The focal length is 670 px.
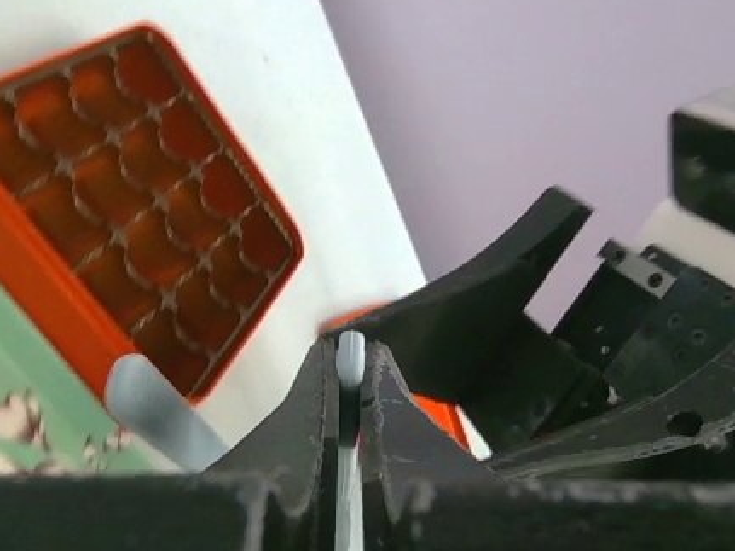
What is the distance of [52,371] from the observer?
0.324 meters

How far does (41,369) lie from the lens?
1.058ft

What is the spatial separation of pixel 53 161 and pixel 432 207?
0.549 meters

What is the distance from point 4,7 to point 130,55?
8.0 cm

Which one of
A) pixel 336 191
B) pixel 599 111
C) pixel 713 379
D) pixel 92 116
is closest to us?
pixel 713 379

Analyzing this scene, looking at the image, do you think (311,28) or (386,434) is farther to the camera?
(311,28)

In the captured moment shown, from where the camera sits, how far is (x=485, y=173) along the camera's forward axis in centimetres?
79.1

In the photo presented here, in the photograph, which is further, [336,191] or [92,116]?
[336,191]

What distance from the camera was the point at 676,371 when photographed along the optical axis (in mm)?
218

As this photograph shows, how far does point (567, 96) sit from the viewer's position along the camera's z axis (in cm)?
74.1

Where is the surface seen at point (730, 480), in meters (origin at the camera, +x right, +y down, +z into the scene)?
(0.103, 0.058, 0.188)

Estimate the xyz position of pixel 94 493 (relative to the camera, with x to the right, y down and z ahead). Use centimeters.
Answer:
(-1.4, 1.1, 3.4)

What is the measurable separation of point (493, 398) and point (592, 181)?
1.742 feet

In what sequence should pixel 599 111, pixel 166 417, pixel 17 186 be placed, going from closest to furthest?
1. pixel 166 417
2. pixel 17 186
3. pixel 599 111

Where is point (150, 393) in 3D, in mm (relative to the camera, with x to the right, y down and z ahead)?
(-45, 24, 136)

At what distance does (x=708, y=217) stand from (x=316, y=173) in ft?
1.451

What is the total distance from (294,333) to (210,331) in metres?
0.144

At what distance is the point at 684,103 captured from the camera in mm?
690

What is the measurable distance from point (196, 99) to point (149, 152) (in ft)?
0.200

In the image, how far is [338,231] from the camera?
0.638 metres

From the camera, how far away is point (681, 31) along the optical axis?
68.5cm

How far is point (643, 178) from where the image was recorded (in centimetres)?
71.5

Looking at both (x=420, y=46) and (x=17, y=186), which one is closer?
(x=17, y=186)
